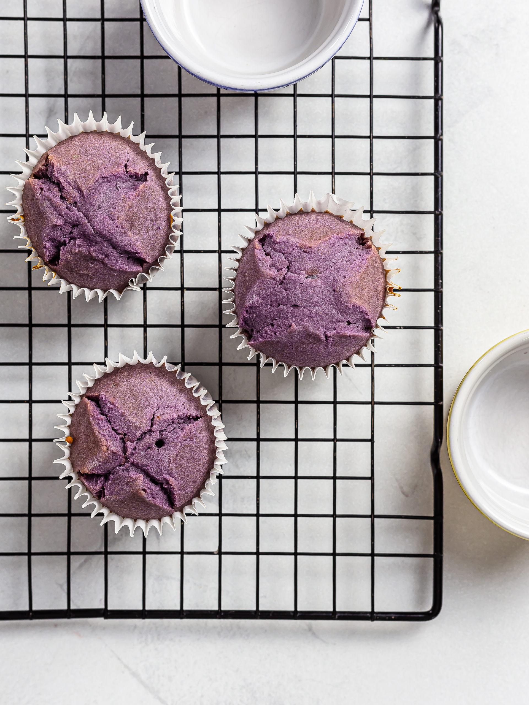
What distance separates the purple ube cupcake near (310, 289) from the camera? 0.256 meters
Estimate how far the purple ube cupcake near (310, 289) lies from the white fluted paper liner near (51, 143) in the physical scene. 0.119 meters
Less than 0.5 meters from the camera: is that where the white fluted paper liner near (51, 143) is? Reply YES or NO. YES
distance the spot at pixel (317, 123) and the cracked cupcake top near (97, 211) 0.107 meters
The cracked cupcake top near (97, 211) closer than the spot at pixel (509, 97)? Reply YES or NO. YES
